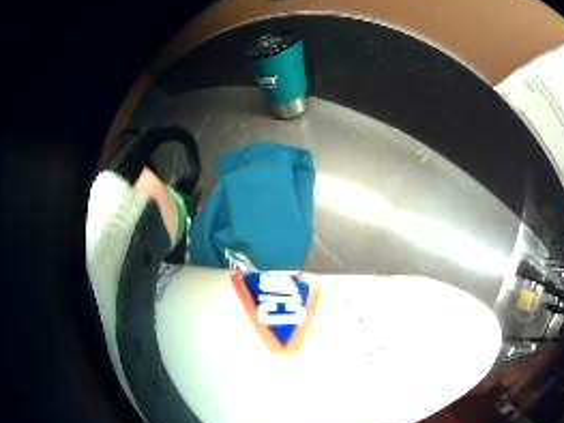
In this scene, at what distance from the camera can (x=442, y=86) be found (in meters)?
0.141

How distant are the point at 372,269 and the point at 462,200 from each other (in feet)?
0.847

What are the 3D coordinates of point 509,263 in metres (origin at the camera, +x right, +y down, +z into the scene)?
(0.567, 0.126, 0.153)

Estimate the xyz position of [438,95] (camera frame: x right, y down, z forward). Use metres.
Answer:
(0.210, -0.201, 0.159)

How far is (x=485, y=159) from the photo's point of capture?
164 mm

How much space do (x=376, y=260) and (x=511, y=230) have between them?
1.383 ft

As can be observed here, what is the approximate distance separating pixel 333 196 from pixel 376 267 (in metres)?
0.160

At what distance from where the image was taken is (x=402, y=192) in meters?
0.281

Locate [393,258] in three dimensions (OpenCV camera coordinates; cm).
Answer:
(20.2, 8.9, 27.1)

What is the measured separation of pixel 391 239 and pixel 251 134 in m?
0.402

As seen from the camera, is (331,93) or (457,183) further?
(331,93)

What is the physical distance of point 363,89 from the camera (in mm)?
267

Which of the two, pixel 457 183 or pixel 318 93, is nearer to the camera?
pixel 457 183

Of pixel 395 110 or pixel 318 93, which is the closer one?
pixel 395 110

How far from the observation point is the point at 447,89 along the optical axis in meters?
0.137

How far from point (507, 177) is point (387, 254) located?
1.084ft

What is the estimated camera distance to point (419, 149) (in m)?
0.271

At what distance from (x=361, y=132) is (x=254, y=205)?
263mm

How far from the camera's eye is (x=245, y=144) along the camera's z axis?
1.378 feet

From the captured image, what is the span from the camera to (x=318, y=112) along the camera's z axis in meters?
0.374

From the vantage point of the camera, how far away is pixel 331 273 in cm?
30.5
